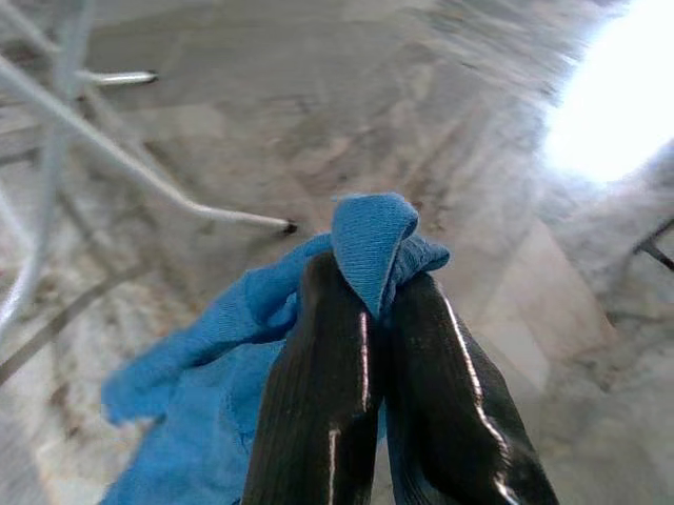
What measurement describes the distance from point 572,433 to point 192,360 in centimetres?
87.3

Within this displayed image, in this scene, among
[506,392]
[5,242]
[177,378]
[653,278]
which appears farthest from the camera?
[653,278]

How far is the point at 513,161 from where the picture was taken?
1126 millimetres

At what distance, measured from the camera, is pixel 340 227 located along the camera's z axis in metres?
0.079

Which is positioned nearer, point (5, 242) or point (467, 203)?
point (5, 242)

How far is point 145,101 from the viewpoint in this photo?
0.967m

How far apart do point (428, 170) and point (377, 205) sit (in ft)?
3.288

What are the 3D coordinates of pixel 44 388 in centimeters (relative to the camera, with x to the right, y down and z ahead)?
(-45.6, 21.0, 65.1)

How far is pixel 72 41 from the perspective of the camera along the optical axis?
439mm

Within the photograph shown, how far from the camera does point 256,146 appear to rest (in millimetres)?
965

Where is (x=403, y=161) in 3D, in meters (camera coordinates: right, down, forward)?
(0.155, -0.223, 1.040)

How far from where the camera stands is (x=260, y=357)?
107 mm

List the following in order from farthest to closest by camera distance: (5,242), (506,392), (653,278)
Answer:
(653,278) > (5,242) > (506,392)

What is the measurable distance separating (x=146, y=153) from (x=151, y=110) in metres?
0.123

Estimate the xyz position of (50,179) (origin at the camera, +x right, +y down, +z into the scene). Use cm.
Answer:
(-36.6, -9.3, 53.2)

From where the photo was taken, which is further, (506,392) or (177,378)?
(177,378)

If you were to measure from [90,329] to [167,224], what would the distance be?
0.239 meters

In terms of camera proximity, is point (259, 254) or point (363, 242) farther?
point (259, 254)

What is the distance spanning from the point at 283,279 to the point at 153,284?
2.443 feet

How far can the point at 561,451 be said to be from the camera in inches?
30.36

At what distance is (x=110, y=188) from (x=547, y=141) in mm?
1126

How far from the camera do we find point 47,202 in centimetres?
55.6

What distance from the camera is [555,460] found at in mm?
762
